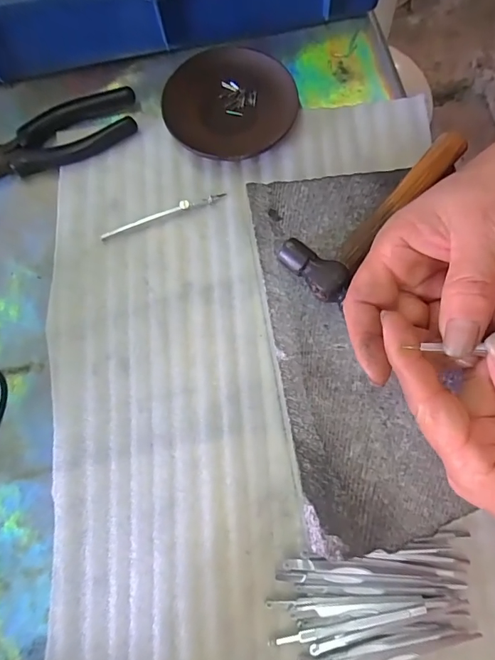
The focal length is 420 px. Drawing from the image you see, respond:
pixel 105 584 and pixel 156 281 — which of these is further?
pixel 156 281

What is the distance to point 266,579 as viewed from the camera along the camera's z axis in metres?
0.29

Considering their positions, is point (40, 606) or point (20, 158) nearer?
point (40, 606)

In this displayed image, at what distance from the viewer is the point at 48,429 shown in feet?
1.06

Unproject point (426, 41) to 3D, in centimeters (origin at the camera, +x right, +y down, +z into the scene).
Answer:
(46.8, -75.1, 110.1)

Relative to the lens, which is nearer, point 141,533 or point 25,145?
point 141,533

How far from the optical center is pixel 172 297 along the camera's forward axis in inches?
13.64

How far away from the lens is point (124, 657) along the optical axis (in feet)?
0.90

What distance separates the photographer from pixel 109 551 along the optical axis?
29.7 cm

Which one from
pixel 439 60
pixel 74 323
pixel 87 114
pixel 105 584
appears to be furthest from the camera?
pixel 439 60

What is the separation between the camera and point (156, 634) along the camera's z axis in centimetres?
27.1

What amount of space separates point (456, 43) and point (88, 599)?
54.44 inches

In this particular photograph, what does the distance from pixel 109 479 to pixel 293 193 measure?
24.4 cm

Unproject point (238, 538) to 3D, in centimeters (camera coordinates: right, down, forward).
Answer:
(-0.6, 14.3, 28.8)

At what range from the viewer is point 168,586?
280 mm

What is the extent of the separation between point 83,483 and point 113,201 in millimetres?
227

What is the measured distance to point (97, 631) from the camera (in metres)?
0.28

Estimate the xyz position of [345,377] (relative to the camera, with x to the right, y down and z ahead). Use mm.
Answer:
(62, 30, 265)

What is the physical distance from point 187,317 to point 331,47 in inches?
11.59

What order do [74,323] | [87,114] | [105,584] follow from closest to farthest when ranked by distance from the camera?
[105,584] → [74,323] → [87,114]

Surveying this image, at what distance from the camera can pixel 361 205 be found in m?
0.30

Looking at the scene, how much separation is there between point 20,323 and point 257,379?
19.4 centimetres

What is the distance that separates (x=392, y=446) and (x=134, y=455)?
18.1 centimetres
